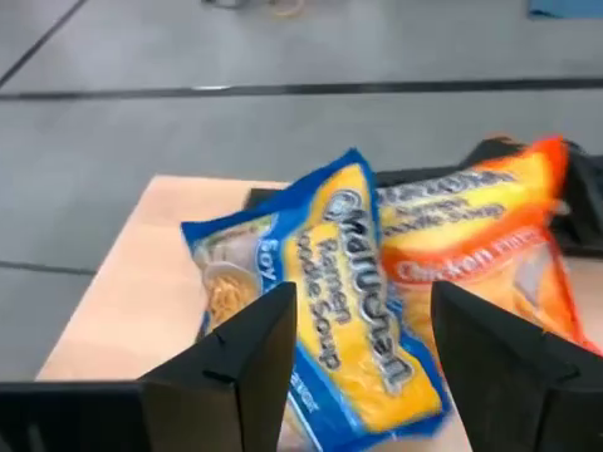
> Which sits in front relative to the camera, point (472, 62) or point (248, 384)?
Point (248, 384)
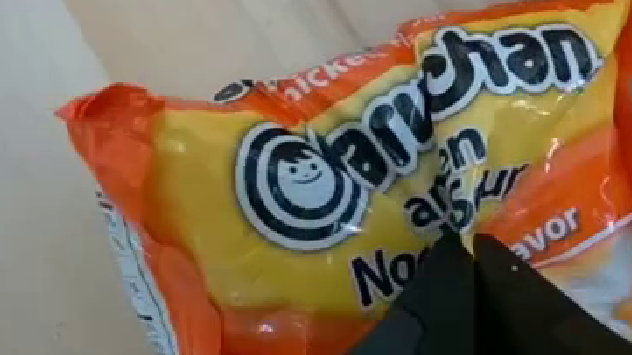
> Which sits in front relative to the camera, point (347, 180) or point (4, 51)?
Point (347, 180)
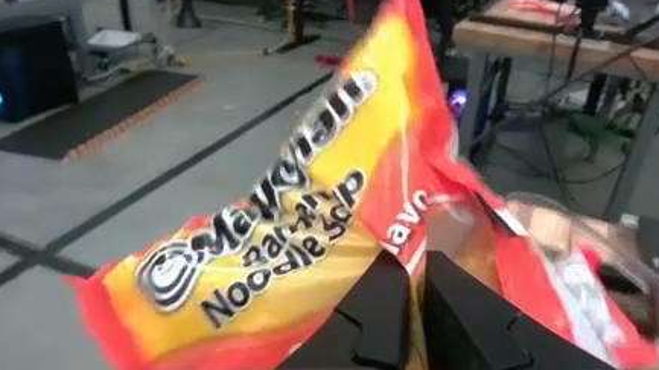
> Which sits in front relative to the camera, the orange-red packet at pixel (315, 238) or point (47, 177)?
The orange-red packet at pixel (315, 238)
